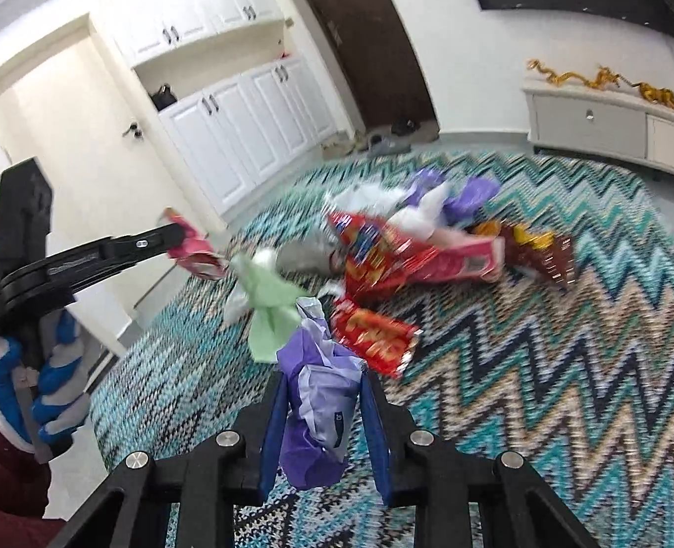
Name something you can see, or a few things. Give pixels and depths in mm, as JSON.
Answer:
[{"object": "red snack packet", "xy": [375, 340], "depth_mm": 202}, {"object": "pink carton", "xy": [465, 261], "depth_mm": 213}, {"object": "zigzag-patterned rug", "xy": [550, 355], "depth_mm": 152}, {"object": "pale green paper wad", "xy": [269, 305], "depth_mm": 244}, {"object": "larger red chip bag", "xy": [378, 255], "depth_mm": 225}, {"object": "crumpled purple plastic bag", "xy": [319, 405], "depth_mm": 102}]

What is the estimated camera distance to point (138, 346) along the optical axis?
1.160ft

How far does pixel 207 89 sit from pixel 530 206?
2132 millimetres

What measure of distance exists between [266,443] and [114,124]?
7.100 ft

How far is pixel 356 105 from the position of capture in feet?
8.340

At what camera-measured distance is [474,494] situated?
2.33 inches

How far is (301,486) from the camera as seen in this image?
97 millimetres

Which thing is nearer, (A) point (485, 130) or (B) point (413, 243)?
(B) point (413, 243)

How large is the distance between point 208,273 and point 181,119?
191.9cm

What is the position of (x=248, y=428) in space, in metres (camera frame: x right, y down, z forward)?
(-0.026, 0.046, 0.080)

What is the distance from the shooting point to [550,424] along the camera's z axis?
12.2 centimetres

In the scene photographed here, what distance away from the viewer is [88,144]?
1289 mm

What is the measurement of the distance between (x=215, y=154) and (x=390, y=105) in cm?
153.8

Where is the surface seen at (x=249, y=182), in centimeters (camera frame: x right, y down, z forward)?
(-62.5, -67.3, 208.6)

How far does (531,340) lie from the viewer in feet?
0.544

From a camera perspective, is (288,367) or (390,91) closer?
(288,367)

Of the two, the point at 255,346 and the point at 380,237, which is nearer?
the point at 380,237

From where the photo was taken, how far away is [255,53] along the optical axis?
6.649ft
